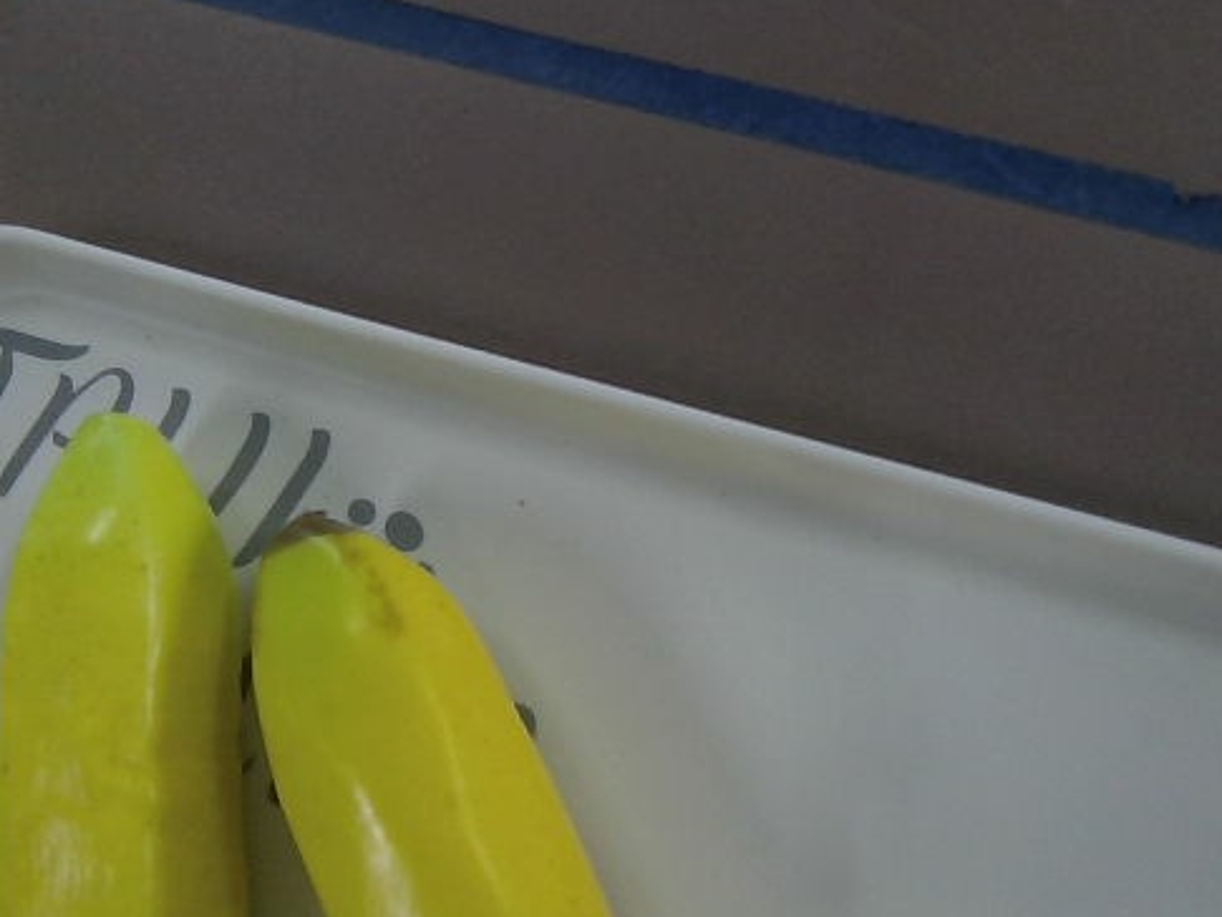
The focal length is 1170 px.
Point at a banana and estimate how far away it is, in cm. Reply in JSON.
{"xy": [442, 852], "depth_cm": 16.1}
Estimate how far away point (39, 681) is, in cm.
18.1
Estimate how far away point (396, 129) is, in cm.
22.1
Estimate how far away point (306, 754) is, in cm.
17.0
